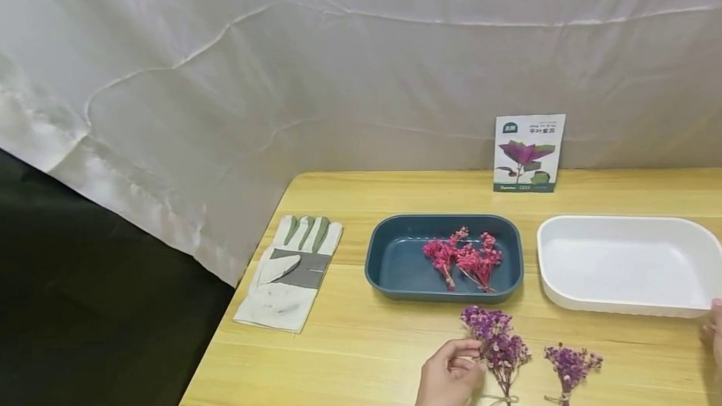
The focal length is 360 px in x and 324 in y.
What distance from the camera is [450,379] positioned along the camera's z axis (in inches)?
16.09

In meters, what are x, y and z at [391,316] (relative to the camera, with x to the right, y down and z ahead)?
(0.053, 0.209, 0.605)

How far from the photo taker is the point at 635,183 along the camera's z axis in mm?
681

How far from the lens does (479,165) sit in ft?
2.559

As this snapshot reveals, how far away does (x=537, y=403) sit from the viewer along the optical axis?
1.491 feet

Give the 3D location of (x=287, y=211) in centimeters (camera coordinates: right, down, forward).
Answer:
(-15.7, 2.1, 81.6)

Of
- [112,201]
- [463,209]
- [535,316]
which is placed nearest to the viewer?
[112,201]

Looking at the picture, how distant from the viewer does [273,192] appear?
82.5cm

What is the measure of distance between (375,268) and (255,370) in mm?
258

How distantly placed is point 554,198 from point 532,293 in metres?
0.244

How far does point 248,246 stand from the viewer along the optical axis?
75.0 centimetres

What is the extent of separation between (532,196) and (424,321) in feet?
1.143

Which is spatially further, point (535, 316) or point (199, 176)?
point (199, 176)

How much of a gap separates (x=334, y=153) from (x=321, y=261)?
0.290 metres

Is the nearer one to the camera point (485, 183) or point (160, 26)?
point (160, 26)

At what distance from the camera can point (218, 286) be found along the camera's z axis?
0.661 meters

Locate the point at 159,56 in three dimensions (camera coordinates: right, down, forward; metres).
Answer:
(-0.269, -0.217, 0.525)

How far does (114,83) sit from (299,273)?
41.6 cm

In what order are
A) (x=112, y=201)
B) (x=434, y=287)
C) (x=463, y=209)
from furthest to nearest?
1. (x=463, y=209)
2. (x=434, y=287)
3. (x=112, y=201)

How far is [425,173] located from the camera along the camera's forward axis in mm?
817

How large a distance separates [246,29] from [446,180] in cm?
48.2

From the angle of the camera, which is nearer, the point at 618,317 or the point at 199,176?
the point at 618,317

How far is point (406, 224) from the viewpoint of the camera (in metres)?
0.705
